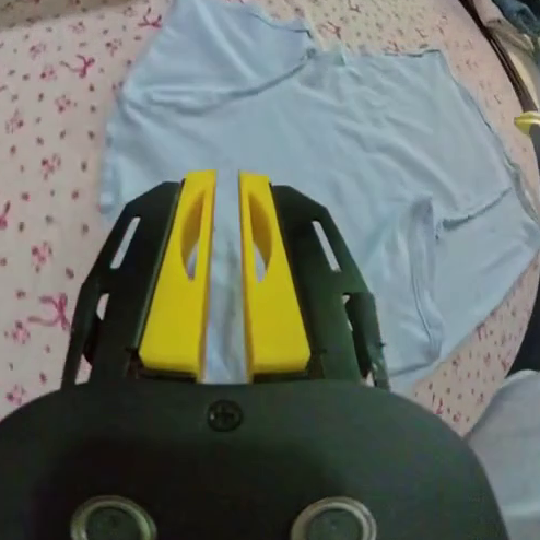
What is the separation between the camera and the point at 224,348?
0.688 feet

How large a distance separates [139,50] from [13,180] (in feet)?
0.51

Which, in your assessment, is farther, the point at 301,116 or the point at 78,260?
the point at 301,116

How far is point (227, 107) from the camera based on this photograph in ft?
0.75

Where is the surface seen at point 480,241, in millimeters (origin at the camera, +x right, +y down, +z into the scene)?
(251, -18, 327)

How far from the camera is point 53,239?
17.3cm

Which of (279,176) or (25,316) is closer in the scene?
(25,316)

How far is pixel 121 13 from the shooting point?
0.19 metres

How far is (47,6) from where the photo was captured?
0.16 metres

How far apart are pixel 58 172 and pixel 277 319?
0.19m

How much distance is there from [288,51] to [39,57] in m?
0.24

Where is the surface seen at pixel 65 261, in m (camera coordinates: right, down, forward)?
(-0.132, 0.002, 0.175)

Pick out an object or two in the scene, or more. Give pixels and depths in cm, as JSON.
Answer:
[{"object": "blue short sleeve shirt", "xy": [332, 137], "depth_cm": 26.5}]

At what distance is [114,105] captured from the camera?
0.19 metres

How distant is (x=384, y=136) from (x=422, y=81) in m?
0.15

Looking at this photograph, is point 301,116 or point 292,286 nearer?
point 292,286

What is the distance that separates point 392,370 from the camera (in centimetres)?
25.0

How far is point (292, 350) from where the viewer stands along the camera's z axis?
0.07 m
